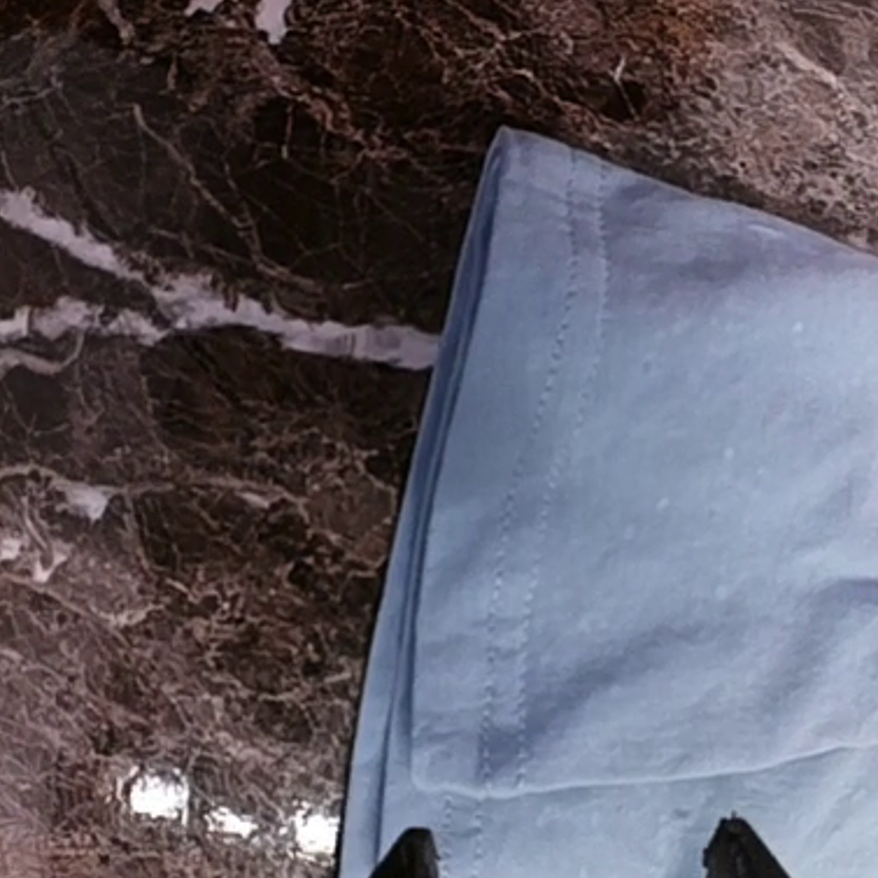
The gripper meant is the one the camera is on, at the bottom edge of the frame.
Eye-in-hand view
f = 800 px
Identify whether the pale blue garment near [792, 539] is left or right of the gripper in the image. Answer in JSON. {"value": "right"}
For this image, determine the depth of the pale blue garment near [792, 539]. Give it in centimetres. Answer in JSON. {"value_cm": 15.6}
